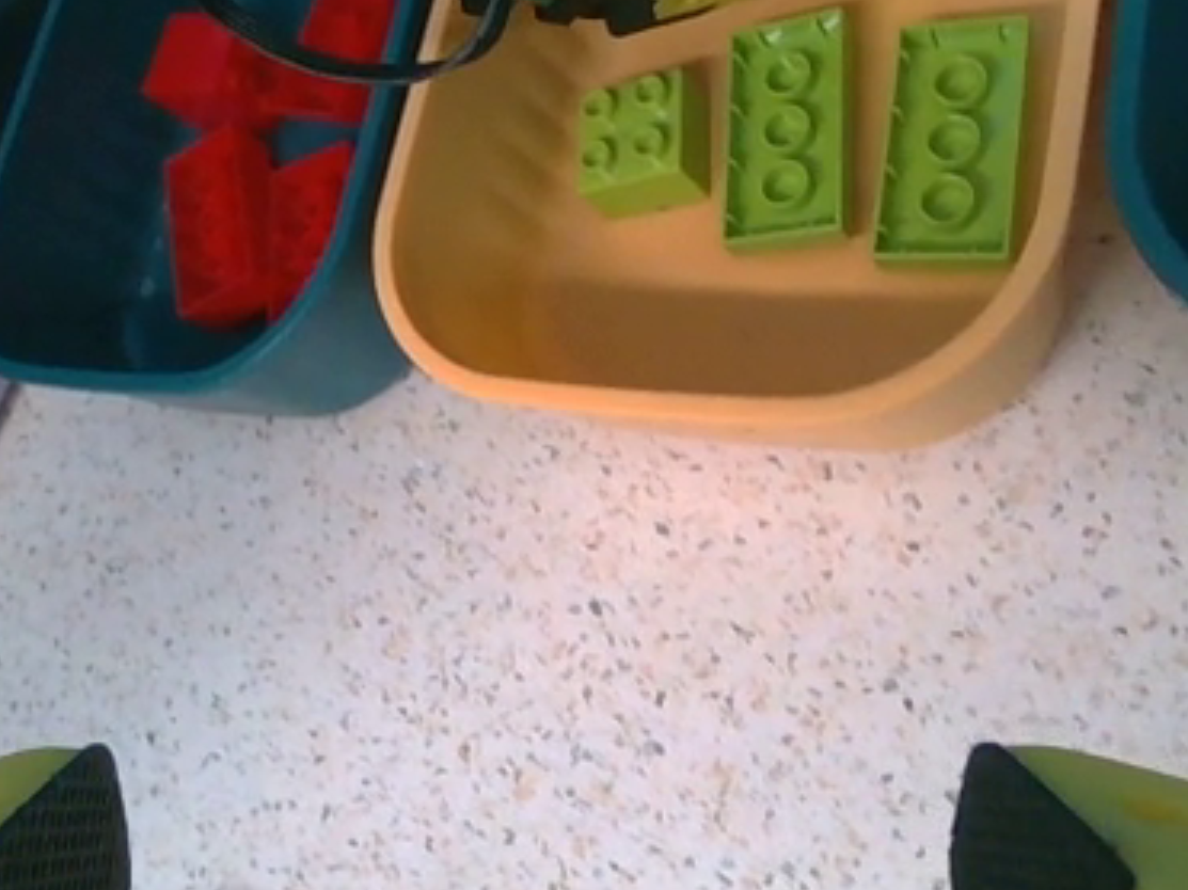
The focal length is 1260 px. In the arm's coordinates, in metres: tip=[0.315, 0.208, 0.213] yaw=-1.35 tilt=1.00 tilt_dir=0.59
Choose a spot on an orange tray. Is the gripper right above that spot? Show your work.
Orange tray: at (773, 366)
Going straight down, the gripper lands at: (1034, 885)
Error right in the picture ~ -0.041 m
Error up in the picture ~ 0.122 m
Picture right, in the arm's axes = (cos(yaw), sin(yaw)) = (cos(-1.35), sin(-1.35)) = (0.219, -0.976)
Picture up, in the arm's axes = (-sin(yaw), cos(yaw)) = (0.976, 0.219)
Move = error right * picture right + error up * picture up = -0.041 * (0.219, -0.976) + 0.122 * (0.976, 0.219) = (0.110, 0.067) m
Target = tip + move = (0.315, 0.208) + (0.110, 0.067) = (0.425, 0.275) m
Length of the move = sqrt(0.110**2 + 0.067**2) = 0.129 m
Lined up (within 0.02 m)? 0.129 >= 0.02, so no
